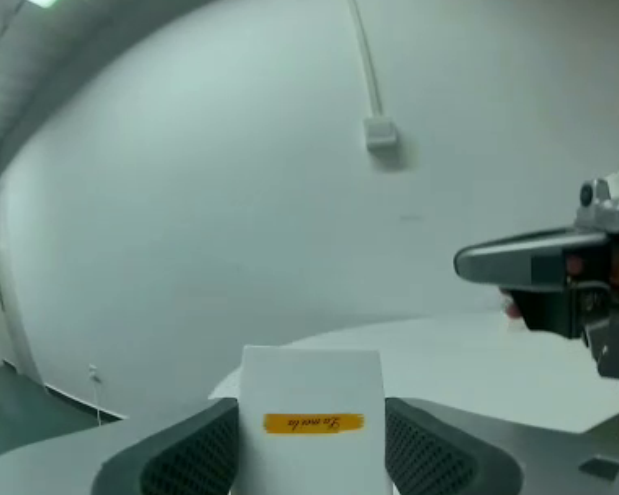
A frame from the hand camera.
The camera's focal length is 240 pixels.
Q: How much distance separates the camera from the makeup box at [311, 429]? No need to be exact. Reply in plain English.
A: Looks like 8 cm.
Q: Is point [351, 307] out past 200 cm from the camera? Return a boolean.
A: False
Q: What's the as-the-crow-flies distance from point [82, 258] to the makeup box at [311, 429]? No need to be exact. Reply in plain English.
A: Around 161 cm.
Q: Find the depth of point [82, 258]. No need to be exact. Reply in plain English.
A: Roughly 108 cm from the viewpoint.
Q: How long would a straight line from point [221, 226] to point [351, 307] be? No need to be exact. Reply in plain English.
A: Around 54 cm.
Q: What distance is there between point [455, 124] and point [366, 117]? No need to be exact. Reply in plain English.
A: About 28 cm apart.
